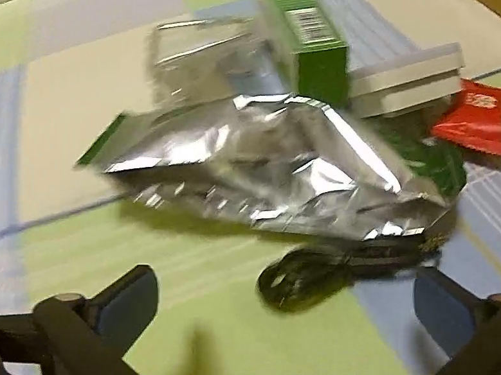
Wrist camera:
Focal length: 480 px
- real length of the silver foil bag located at (x=280, y=164): 15.9 cm
- breadth of the silver foil bag located at (x=280, y=164): 6.4 cm
- sensor-to-silver foil bag located at (x=280, y=164) distance: 22.3 cm
